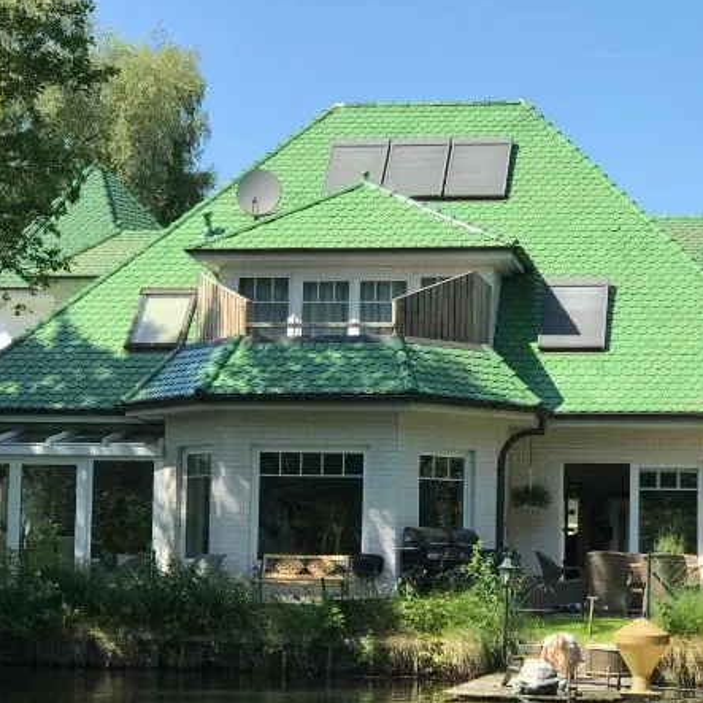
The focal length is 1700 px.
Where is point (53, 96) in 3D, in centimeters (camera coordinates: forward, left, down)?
(4480, 785, -672)

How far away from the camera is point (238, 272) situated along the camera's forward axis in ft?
91.3

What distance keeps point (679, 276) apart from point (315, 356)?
22.8 ft

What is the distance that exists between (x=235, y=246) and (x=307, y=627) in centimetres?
731

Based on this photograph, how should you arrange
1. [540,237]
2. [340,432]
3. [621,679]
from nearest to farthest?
[621,679]
[340,432]
[540,237]

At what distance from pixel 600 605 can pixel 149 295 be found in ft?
32.8

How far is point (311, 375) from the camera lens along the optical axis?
2499 centimetres

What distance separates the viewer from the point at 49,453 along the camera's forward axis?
2640 centimetres

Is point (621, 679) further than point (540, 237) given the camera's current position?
No

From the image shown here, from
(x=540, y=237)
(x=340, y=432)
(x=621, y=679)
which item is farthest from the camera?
(x=540, y=237)

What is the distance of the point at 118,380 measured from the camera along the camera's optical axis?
27970mm

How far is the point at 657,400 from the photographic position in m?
26.4

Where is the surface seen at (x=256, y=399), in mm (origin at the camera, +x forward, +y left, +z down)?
(24627, 1380, 690)

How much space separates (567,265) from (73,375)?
8.62m

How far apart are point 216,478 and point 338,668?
4375 millimetres

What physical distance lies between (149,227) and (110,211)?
175 centimetres

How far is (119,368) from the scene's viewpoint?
28300mm

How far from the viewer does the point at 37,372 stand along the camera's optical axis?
2853 centimetres

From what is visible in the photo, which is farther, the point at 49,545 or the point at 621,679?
the point at 49,545

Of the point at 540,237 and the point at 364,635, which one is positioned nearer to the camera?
the point at 364,635

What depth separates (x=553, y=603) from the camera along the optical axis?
2428cm

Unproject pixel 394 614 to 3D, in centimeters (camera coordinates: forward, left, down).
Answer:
(2237, -57, 347)

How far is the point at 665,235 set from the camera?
2949 cm
